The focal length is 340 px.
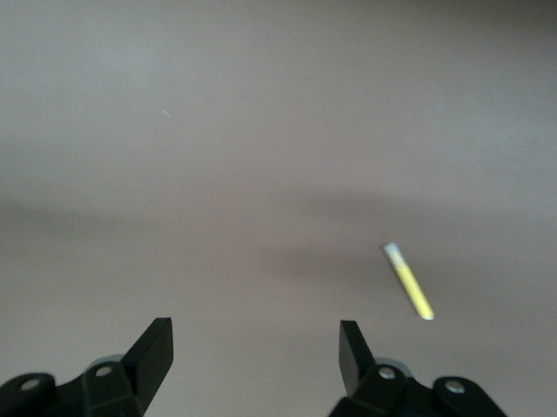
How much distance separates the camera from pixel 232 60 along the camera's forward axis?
1.357ft

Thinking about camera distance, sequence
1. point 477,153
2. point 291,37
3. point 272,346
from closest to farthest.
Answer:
point 291,37
point 477,153
point 272,346

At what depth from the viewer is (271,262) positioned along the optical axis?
476 millimetres

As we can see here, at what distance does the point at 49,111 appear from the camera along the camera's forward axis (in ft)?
1.390

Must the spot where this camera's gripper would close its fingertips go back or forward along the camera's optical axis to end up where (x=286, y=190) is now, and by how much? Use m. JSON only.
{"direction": "forward", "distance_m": 0.289}

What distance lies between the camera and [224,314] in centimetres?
49.4

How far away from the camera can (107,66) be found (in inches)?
16.25

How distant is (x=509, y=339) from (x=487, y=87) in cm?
37.7

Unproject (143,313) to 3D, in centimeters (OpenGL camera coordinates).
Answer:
(-20.2, -15.2, -49.1)

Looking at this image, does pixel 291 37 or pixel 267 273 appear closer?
pixel 291 37

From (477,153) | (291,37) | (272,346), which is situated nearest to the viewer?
(291,37)

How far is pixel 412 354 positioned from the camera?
0.516m

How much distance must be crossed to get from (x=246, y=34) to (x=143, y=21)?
125mm

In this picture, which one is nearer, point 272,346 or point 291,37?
point 291,37

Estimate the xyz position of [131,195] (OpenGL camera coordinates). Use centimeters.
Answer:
(-20.0, 2.0, -45.0)

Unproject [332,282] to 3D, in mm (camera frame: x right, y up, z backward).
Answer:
(74, -105, -485)

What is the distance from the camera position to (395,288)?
489 mm

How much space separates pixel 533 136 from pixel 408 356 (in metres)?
0.360

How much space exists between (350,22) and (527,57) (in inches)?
9.02

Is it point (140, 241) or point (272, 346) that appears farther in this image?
point (272, 346)

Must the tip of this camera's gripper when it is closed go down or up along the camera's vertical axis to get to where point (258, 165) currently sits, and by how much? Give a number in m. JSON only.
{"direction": "up", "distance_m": 0.118}

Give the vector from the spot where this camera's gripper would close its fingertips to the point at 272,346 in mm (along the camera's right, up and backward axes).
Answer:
(-1, -147, -344)

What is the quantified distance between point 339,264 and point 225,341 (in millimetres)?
207

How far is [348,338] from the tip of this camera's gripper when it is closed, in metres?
0.050

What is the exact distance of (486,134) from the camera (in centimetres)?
44.0

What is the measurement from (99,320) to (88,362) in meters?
0.077

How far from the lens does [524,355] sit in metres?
0.520
